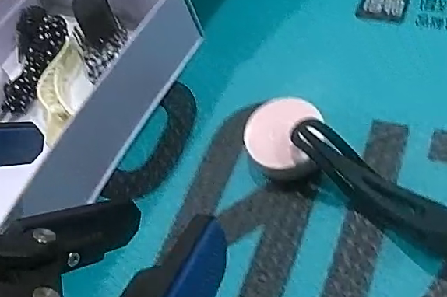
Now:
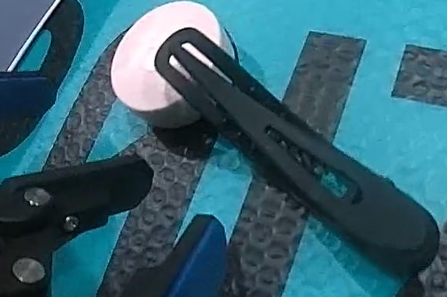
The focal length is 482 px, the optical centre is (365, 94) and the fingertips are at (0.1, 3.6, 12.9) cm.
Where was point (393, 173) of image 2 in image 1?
[436, 199]
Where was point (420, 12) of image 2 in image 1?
[440, 107]
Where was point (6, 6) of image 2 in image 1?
[136, 88]
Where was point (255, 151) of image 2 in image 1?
[354, 191]
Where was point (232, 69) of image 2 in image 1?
[339, 143]
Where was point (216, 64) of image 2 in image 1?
[330, 139]
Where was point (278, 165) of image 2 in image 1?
[373, 199]
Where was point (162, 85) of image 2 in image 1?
[291, 152]
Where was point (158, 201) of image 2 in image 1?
[284, 227]
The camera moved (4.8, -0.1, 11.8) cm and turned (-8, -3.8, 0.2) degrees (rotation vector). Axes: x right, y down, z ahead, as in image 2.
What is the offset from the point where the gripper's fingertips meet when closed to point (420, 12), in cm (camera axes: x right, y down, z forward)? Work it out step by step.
Same point in image 1: (440, 107)
Lens distortion: small
With the camera's turn undone = (440, 107) rotated by (8, 3.8, -0.2) degrees = (474, 39)
Disparity in x = 474 - 420 = 54 px
Pixels from centre = 474 - 365 = 109 px
Depth = (focal length × move right - pixels from centre × move ahead) / disparity = (482 × 4.8 - 109 × 11.8) / 54 = (2313.6 - 1286.2) / 54 = 1027.4 / 54 = 19.0 cm
Right of the camera = (x - centre x) × depth / focal length = (420 - 365) × 19.0 / 482 = 2.2 cm
Down from the camera = (y - centre y) × depth / focal length = (12 - 94) × 19.0 / 482 = -3.2 cm
From the fingertips = (right, down, depth) - fingertips = (2.2, -3.2, 19.0) - (0.1, 3.6, 12.9) = (2.1, -6.8, 6.1) cm
Would closing now pinch that exact spot? no
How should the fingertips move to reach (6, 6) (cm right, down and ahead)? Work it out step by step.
Same point in image 1: (136, 88)
Lens distortion: too large to triangulate
Estimated depth ≈ 19.6 cm
Right of the camera ≈ -18.7 cm
Down from the camera ≈ -4.6 cm
From the fingertips = (right, down, depth) - fingertips = (-18.7, -4.6, 19.6) - (0.1, 3.6, 12.9) = (-18.8, -8.2, 6.7) cm
Would closing now pinch that exact spot? no
